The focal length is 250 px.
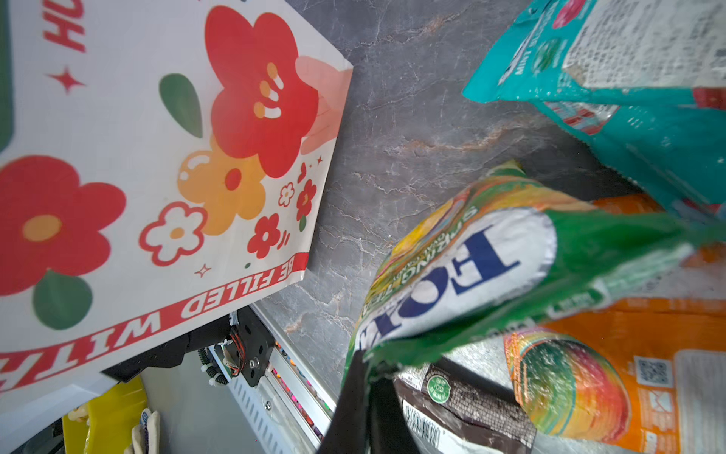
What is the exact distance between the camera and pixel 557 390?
12.9cm

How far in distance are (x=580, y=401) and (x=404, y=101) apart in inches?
8.97

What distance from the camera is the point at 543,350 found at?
0.135 meters

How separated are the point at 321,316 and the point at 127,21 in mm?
252

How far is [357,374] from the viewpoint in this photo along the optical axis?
0.078 meters

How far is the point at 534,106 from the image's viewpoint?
179 millimetres

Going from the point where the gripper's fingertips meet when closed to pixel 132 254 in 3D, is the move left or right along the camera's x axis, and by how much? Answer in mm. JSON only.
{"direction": "left", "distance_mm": 114}

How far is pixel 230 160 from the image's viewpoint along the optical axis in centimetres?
15.0

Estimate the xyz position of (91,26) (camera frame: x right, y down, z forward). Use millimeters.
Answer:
(-100, -65, 92)

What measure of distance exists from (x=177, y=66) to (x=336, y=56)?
0.119 metres

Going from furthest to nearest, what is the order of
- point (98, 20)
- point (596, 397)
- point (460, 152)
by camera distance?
1. point (460, 152)
2. point (596, 397)
3. point (98, 20)

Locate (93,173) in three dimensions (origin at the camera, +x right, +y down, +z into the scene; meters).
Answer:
(-0.112, -0.017, 0.104)

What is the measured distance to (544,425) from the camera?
13.2 centimetres

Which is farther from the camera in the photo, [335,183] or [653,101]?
[335,183]

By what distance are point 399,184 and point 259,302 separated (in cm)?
24.9

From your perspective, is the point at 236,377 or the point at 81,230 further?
the point at 236,377

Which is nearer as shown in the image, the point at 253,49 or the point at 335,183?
the point at 253,49

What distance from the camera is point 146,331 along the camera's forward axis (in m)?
0.145

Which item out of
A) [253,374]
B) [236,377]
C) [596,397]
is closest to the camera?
[596,397]

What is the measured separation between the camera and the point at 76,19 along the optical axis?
0.089m

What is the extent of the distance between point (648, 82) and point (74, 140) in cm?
23.0

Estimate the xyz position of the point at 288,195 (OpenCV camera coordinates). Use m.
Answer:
(-0.063, -0.017, 0.204)

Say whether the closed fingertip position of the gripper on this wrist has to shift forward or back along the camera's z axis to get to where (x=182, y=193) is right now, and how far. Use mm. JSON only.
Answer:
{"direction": "forward", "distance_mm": 39}

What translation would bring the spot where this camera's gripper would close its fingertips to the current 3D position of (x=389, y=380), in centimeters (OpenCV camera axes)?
(0.8, -0.6, -1.9)

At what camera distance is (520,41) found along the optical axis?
0.525 ft

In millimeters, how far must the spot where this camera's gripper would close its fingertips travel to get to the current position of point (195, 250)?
121
